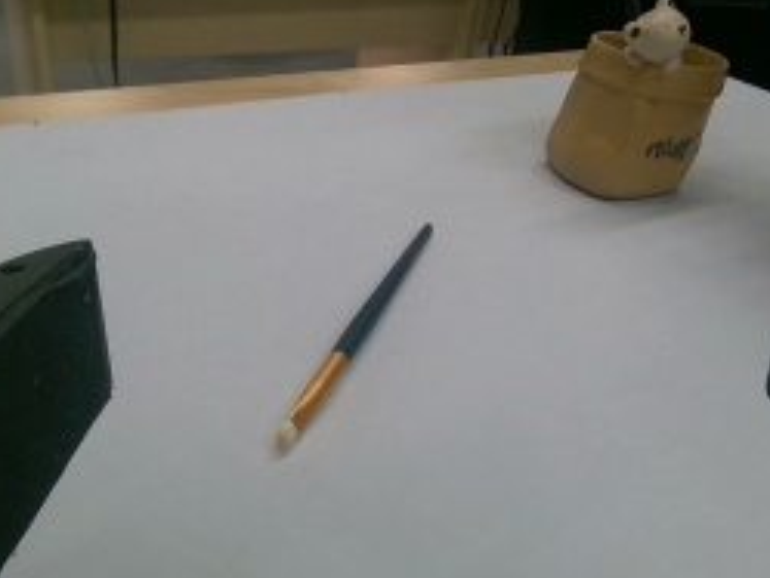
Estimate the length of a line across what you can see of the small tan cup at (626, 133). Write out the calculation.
Actual size: about 7.2 cm
Edges: (603, 195), (653, 65)
Size in the image = sqrt((653 - 603)^2 + (195 - 65)^2) = 139 px
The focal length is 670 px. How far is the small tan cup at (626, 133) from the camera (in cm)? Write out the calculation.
Depth = focal length * actual size / size in the image = 670 * 7.2 / 139 = 34.7 cm
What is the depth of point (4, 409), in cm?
6.9
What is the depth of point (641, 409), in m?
0.236
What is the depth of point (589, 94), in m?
0.365
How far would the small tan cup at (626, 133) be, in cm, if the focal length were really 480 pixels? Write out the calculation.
Depth = focal length * actual size / size in the image = 480 * 7.2 / 139 = 24.9 cm
